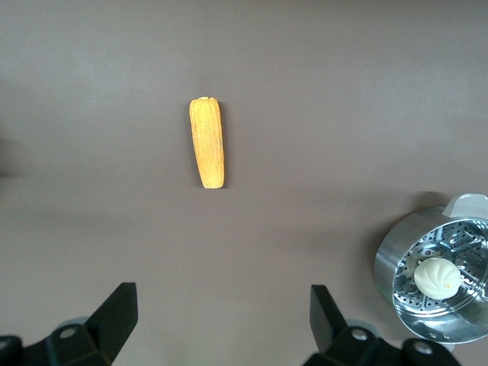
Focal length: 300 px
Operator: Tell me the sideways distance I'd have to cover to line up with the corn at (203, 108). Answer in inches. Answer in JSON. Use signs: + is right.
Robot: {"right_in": -2.1}
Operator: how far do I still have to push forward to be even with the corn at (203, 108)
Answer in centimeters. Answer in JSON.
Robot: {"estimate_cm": 33.2}
